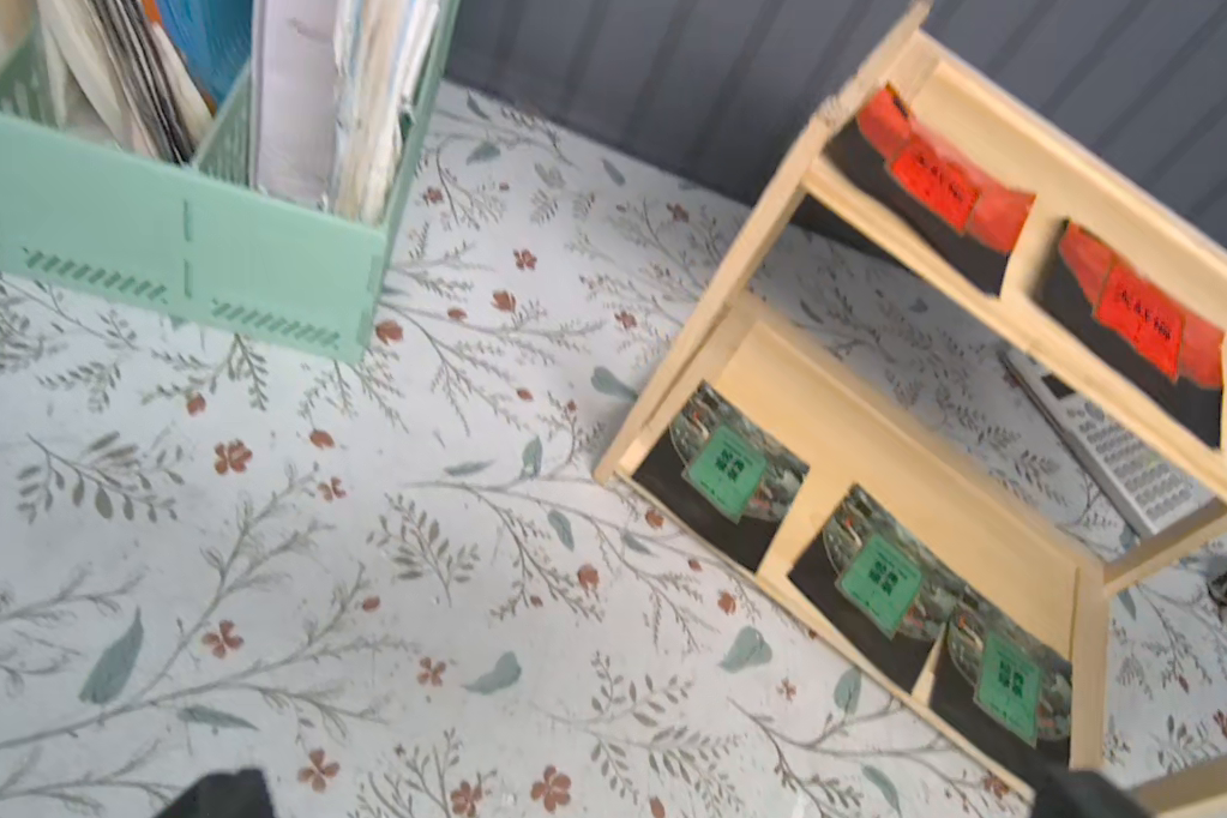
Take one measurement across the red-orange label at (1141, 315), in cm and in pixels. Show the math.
Real size ≈ 3.7 cm
Opposite edges: (1105, 286), (1180, 347)
Apparent size = √((1180 - 1105)² + (347 - 286)²) = 97 px
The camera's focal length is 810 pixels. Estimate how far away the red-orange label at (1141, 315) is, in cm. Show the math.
Depth = focal length × real size / apparent size = 810 × 3.7 / 97 = 30.9 cm
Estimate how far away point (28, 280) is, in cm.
37.9
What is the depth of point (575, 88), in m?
0.636
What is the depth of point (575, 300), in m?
0.521
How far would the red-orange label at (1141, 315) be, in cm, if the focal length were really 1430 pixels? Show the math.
Depth = focal length × real size / apparent size = 1430 × 3.7 / 97 = 54.5 cm
